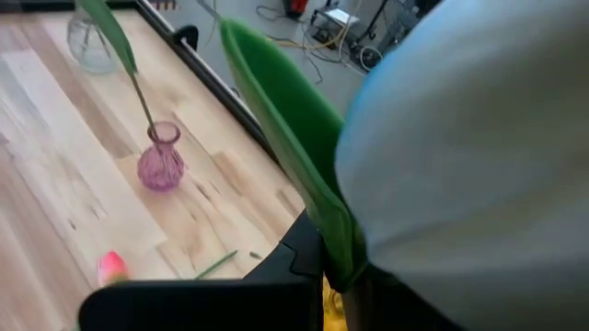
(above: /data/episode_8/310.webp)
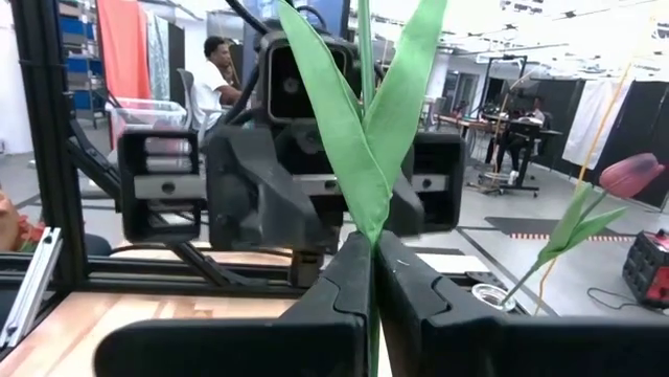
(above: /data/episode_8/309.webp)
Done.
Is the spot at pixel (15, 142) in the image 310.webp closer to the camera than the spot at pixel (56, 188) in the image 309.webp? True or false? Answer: True
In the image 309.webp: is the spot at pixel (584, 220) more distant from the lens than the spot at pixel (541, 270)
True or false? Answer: False
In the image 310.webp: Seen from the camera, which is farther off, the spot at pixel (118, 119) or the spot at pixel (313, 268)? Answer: spot at pixel (118, 119)
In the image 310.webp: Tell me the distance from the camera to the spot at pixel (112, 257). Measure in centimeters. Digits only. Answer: 33.4
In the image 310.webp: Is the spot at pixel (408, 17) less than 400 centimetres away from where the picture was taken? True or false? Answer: True
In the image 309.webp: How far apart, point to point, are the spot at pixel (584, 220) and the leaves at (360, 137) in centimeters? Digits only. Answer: 34.9
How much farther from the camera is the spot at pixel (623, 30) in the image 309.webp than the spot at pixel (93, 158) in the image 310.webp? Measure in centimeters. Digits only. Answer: 410.9
